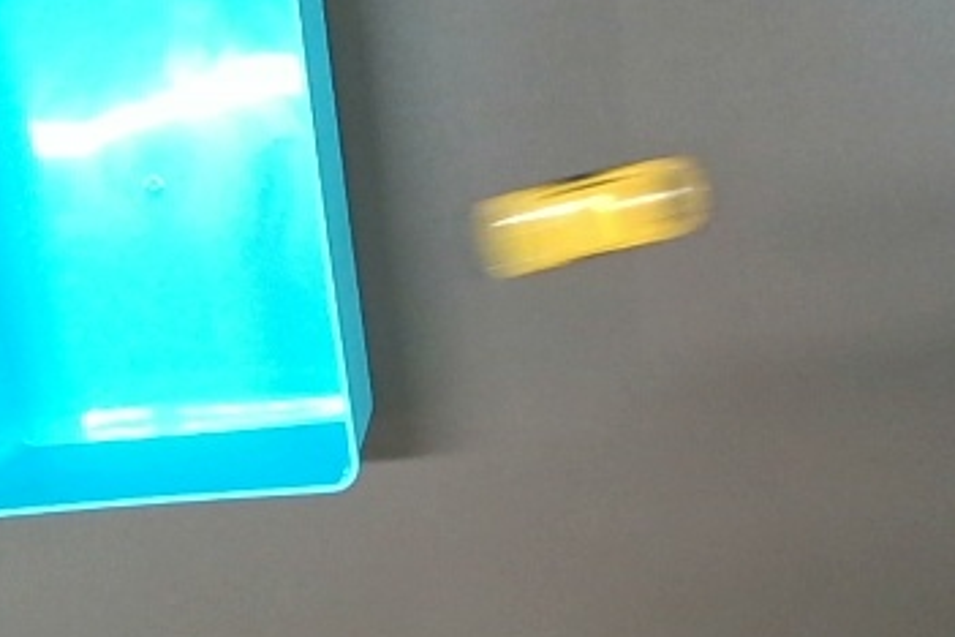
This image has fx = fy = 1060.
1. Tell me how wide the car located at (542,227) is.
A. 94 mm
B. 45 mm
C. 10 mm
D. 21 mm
B.
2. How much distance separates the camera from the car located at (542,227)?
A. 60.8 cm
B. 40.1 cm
A.
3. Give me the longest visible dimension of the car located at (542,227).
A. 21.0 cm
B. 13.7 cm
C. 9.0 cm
B.
